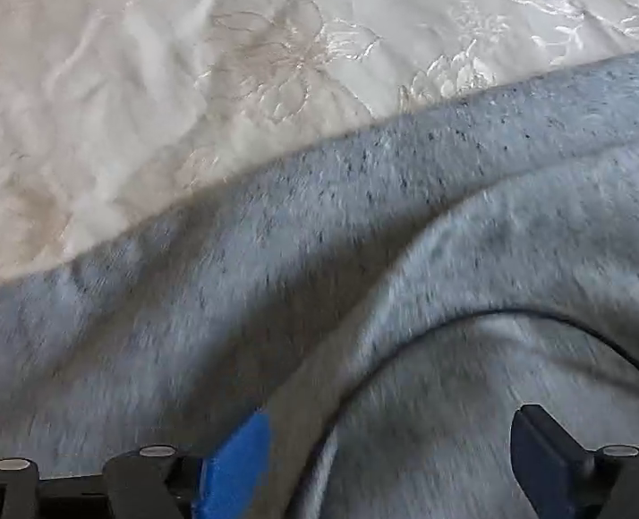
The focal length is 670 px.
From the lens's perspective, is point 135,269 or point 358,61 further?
point 358,61

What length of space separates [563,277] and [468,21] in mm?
128

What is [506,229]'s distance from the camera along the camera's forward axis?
9.67 inches

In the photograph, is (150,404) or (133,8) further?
(133,8)

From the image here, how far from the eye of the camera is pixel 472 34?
0.936 ft

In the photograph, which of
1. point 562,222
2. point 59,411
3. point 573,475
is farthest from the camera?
point 562,222

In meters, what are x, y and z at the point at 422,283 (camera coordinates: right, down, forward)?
(0.036, 0.008, 0.235)

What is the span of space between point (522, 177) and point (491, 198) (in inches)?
0.70

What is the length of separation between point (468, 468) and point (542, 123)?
0.14 meters

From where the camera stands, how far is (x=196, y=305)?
0.754 feet

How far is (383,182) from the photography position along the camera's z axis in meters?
0.25

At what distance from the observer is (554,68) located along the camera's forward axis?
0.28 meters

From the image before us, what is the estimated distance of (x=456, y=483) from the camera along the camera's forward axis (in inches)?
8.23

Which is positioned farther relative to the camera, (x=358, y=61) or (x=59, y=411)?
(x=358, y=61)

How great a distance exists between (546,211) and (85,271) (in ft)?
0.57

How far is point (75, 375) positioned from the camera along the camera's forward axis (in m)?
0.22

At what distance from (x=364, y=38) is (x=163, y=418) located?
0.18m

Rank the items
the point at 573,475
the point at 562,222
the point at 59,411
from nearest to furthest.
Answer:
the point at 573,475, the point at 59,411, the point at 562,222

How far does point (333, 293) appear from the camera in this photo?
23.5cm

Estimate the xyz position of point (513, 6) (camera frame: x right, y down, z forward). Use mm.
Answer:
(90, -121, 294)

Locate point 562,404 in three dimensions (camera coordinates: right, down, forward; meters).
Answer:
(0.086, 0.052, 0.224)

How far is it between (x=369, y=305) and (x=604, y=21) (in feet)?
0.64

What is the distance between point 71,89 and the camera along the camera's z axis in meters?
0.26
